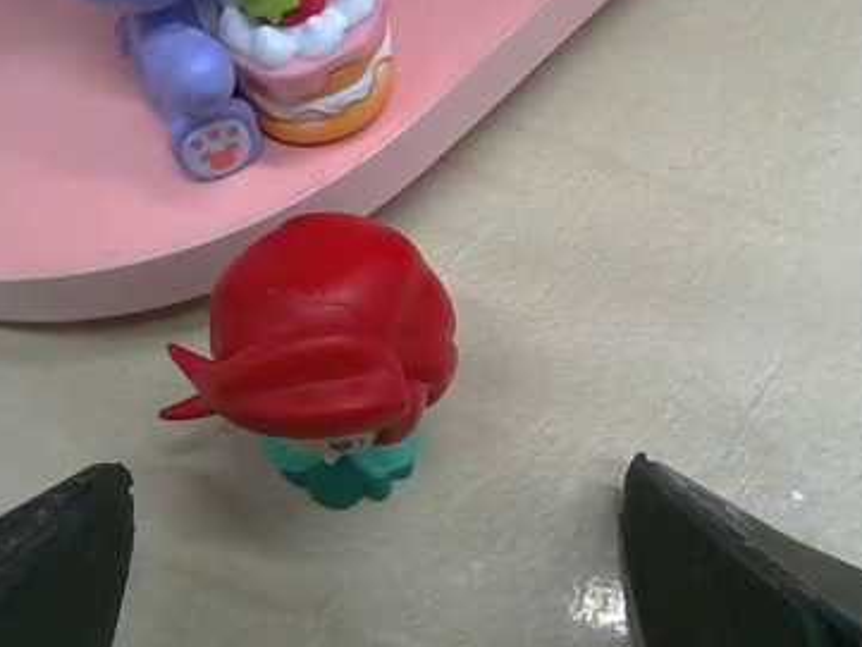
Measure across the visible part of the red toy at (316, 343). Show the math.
Physical size: about 3.4 cm
Opposite edges: (213, 290), (433, 405)
Size in pixels = sqrt((433 - 213)^2 + (405 - 290)^2) = 248 px
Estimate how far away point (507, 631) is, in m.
0.15
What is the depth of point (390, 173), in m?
0.16
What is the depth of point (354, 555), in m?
0.15
